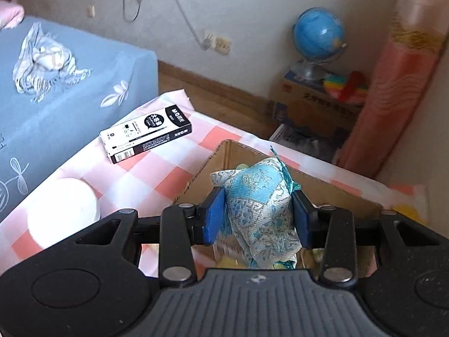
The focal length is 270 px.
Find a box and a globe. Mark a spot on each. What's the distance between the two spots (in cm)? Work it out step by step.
Box: at (132, 137), depth ≈ 41.6 cm
Globe: at (317, 33), depth ≈ 92.2 cm
Gap in the image plane ≈ 55.4 cm
Depth gap = 92.2 - 41.6 = 50.6 cm
Total distance = √(gap in the image plane² + depth gap²) = √(55.4² + 50.6²) = 75.0 cm
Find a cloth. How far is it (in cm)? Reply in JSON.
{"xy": [44, 65], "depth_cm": 66.0}
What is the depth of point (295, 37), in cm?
99.7
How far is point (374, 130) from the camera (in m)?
0.79
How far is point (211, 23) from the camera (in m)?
1.31
